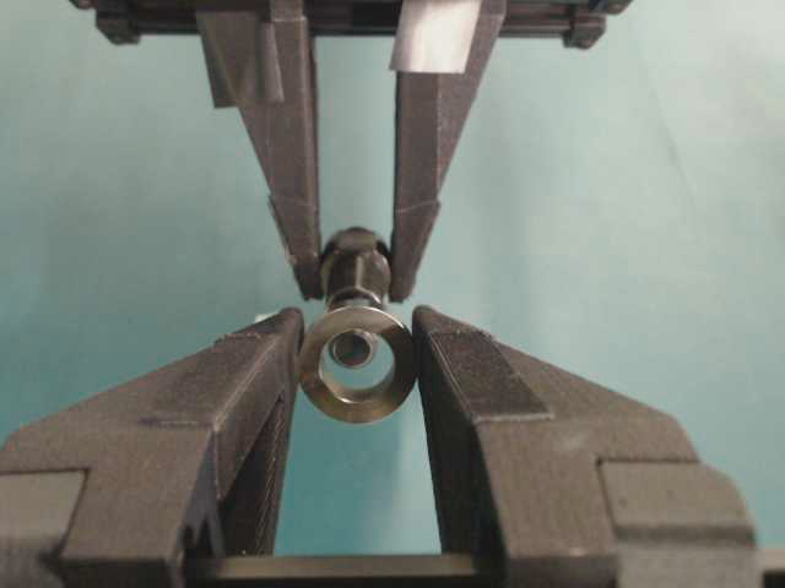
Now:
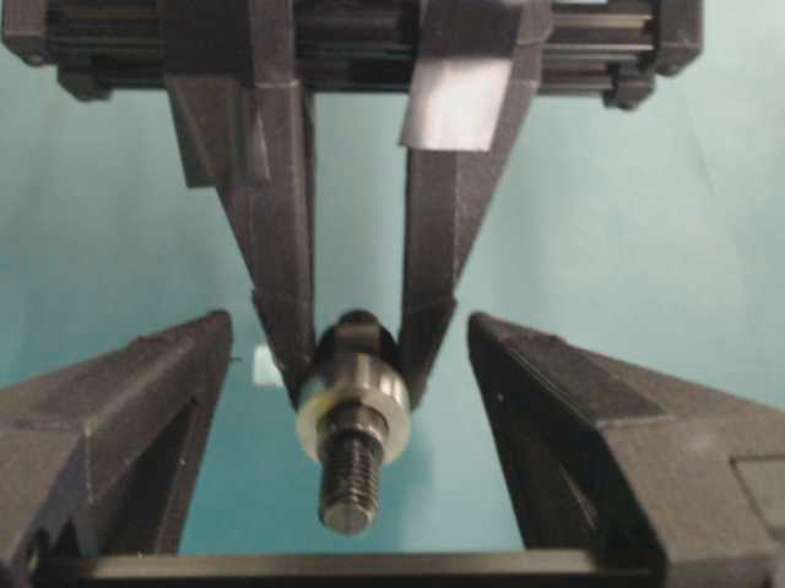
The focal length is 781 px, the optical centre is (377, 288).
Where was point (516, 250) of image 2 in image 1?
[501, 229]
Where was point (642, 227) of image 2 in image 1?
[617, 208]
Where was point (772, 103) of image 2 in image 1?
[737, 99]
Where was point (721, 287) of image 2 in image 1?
[691, 262]
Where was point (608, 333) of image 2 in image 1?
[587, 302]
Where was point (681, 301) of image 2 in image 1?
[654, 275]
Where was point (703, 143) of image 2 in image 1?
[674, 135]
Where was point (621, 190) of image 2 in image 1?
[597, 176]
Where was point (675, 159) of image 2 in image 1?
[647, 149]
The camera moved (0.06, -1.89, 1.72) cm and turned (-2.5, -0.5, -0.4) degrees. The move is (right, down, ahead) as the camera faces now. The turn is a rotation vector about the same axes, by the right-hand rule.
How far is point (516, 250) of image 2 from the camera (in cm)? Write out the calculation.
In image 1: (501, 229)
Lens distortion: small
Corrected for the turn = (501, 229) rotated by (2.5, 0.5, 0.4) degrees = (509, 195)
Shift in y = 195 - 250 = -55 px
Pixels from centre = 195 - 288 = -93 px
Depth = (focal length · move down - pixels from centre · move ahead) / shift = (781 · (-1.89) - (-93) · 1.72) / (-55) = (-1476.09 - (-159.96)) / (-55) = -1316.13 / (-55) = 23.9 cm
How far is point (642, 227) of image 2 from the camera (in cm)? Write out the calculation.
In image 1: (617, 208)
Lens distortion: small
Corrected for the turn = (617, 208) rotated by (2.5, 0.5, 0.4) degrees = (626, 175)
Shift in y = 175 - 227 = -52 px
Pixels from centre = 175 - 288 = -113 px
Depth = (focal length · move down - pixels from centre · move ahead) / shift = (781 · (-1.89) - (-113) · 1.72) / (-52) = (-1476.09 - (-194.36)) / (-52) = -1281.73 / (-52) = 24.6 cm
